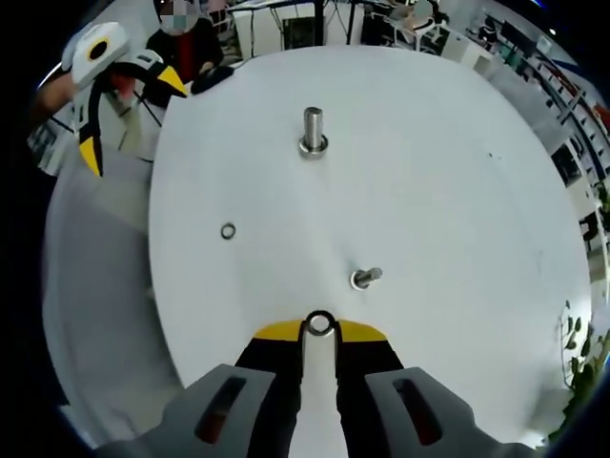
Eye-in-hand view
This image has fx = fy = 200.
Guess how far the large bolt at column 313, row 131 is from the lens. Use a full sentence. In camera coordinates, the large bolt at column 313, row 131 has a depth of 199 mm.
Could you figure out which of the spot at pixel column 203, row 363 and the white table at column 457, row 172 is farther away? Use a full sentence. Checking the spot at pixel column 203, row 363 against the white table at column 457, row 172, the farther from the camera turns out to be the white table at column 457, row 172.
Can you tell how far the loose washer at column 228, row 231 is from the camera? Use a full sentence. The picture puts the loose washer at column 228, row 231 at a depth of 208 mm.
How far is the spot at pixel column 330, row 78 from where the picture was taken? Use a full sentence. Relative to the camera, the spot at pixel column 330, row 78 sits at a depth of 308 mm.
